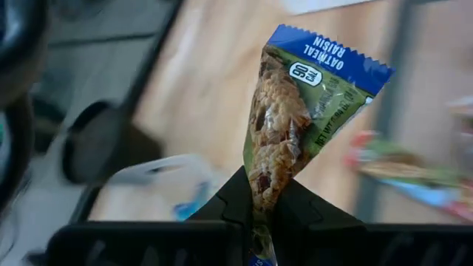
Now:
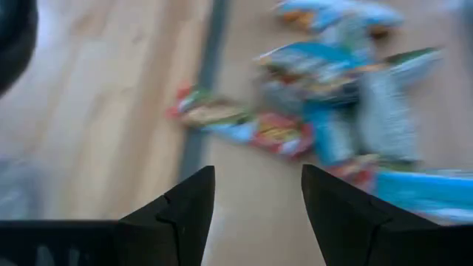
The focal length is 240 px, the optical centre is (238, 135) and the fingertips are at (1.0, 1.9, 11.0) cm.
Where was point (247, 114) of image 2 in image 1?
[443, 181]
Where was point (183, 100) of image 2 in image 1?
[359, 149]
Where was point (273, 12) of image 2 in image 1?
out of view
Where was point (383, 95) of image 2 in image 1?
out of view
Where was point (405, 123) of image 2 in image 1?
out of view
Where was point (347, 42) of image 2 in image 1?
out of view
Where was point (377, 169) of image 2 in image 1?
out of view
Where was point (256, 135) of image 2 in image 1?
[453, 204]
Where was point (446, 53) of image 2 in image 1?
out of view
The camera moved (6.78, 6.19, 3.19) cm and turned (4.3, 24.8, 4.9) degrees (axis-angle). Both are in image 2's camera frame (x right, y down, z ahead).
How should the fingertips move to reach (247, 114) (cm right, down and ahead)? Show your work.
Match in image 1: (443, 181)
Lens distortion: small
Without the rotation = (443, 181) rotated by (-4.3, -24.8, -4.9) degrees = (310, 178)
Shift in y = 178 - 114 = 64 px
Pixels from centre = 178 - 135 = 43 px
Depth = (focal length * move down - pixels from centre * move ahead) / shift = (240 * 6.19 - 43 * 3.19) / 64 = (1485.6 - 137.17) / 64 = 1348.43 / 64 = 21.1 cm
Right of the camera = (x - centre x) * depth / focal length = (247 - 238) * 21.1 / 240 = 0.8 cm
Down from the camera = (y - centre y) * depth / focal length = (114 - 135) * 21.1 / 240 = -1.8 cm
Offset = (right, down, depth) - fingertips = (0.8, -1.8, 21.1) - (1.0, 1.9, 11.0) = (-0.2, -3.7, 10.1) cm
Is that point where the fingertips would close? no
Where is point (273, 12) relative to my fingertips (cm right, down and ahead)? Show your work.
Match in image 1: out of view, so can't triangulate
Depth ~ 27.0 cm
Right of the camera = (x - centre x) * depth / focal length = (273 - 238) * 27.0 / 240 = 3.9 cm
Down from the camera = (y - centre y) * depth / focal length = (12 - 135) * 27.0 / 240 = -13.8 cm
Offset = (right, down, depth) - fingertips = (3.9, -13.8, 27.0) - (1.0, 1.9, 11.0) = (2.9, -15.7, 16.0) cm
Is that point where the fingertips would close? no
